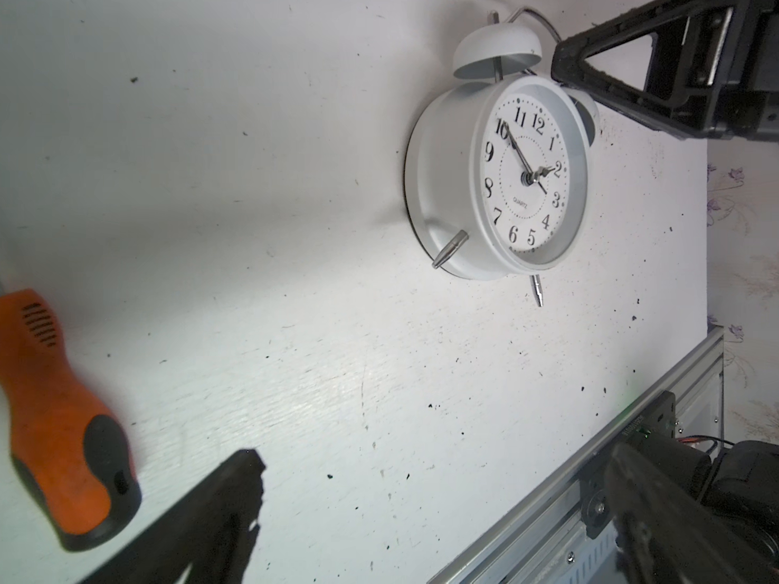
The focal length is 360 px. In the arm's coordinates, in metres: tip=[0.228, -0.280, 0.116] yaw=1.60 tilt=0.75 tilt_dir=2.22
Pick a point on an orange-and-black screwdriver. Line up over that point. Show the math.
Orange-and-black screwdriver: at (69, 442)
Where the gripper would land: (306, 359)
Gap right in the image ≈ -0.082 m
Gap up in the image ≈ -0.004 m
Image right, in the arm's axes = (cos(yaw), sin(yaw)) = (cos(1.60), sin(1.60)) = (-0.029, 1.000)
Image up, in the arm's axes = (-sin(yaw), cos(yaw)) = (-1.000, -0.029)
Move = gap right · image right + gap up · image up = -0.082 · (-0.029, 1.000) + (-0.004) · (-1.000, -0.029) = (0.006, -0.082) m
New position = tip + move = (0.228, -0.280) + (0.006, -0.082) = (0.234, -0.362) m
Length of the move = √(0.006² + (-0.082)²) = 0.082 m
Lined up before the move (within 0.02 m)? 0.082 ≥ 0.02, so no
